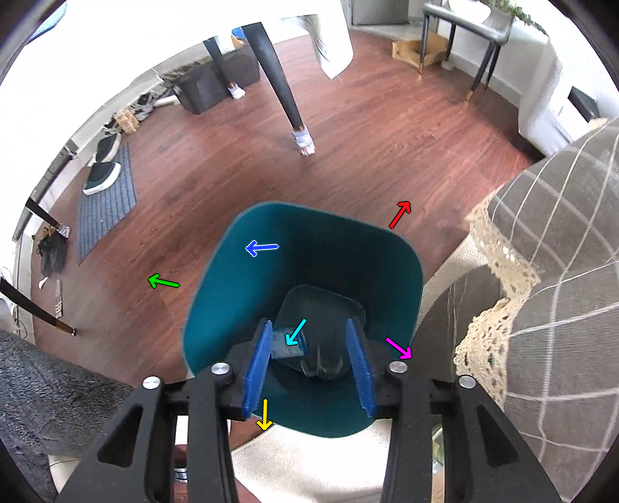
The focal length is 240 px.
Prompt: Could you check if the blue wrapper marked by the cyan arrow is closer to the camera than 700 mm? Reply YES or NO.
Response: YES

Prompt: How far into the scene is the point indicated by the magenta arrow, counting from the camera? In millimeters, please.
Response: about 349 mm

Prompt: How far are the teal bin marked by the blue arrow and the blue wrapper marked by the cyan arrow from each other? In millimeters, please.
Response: about 239 mm

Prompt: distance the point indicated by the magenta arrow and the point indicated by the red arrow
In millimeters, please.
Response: about 396 mm

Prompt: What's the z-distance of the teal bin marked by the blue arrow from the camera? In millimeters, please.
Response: about 306 mm

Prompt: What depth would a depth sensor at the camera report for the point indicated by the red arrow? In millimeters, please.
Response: about 576 mm

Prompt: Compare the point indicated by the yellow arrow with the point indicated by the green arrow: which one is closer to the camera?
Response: the point indicated by the yellow arrow

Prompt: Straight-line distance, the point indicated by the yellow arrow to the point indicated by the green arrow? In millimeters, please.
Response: about 499 mm

